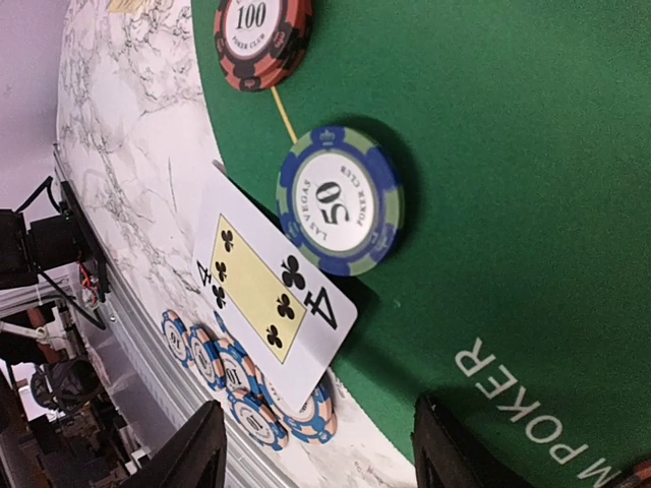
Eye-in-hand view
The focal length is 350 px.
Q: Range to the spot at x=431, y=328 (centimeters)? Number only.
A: 9
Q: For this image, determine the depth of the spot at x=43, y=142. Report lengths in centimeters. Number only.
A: 44
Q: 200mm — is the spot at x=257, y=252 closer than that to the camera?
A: yes
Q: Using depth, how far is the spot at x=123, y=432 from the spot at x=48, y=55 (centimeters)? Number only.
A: 73
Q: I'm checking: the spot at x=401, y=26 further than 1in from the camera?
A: yes
